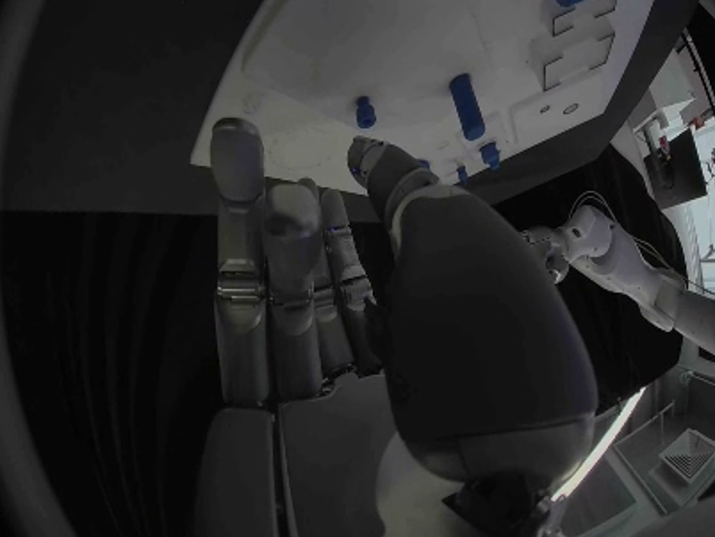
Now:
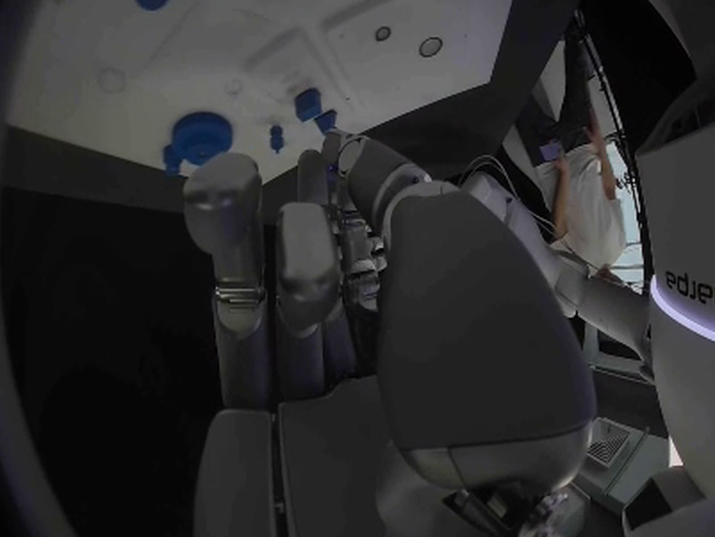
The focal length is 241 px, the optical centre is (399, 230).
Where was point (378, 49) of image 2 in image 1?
[540, 116]
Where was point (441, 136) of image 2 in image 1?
[562, 152]
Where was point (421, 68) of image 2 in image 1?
[561, 120]
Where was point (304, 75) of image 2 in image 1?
[491, 135]
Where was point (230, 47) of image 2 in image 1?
[453, 124]
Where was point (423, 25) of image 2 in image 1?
[569, 99]
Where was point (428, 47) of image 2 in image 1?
[569, 109]
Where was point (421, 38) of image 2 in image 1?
[566, 105]
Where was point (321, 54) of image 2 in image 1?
[504, 122]
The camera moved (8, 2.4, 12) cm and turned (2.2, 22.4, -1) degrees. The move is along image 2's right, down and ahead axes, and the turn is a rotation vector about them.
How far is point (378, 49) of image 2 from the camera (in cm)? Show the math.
Match in image 1: (540, 116)
Lens distortion: too large to triangulate
Depth ≈ 18.1 cm
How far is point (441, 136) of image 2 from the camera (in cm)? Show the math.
Match in image 1: (562, 152)
Lens distortion: too large to triangulate
Depth ≈ 40.5 cm
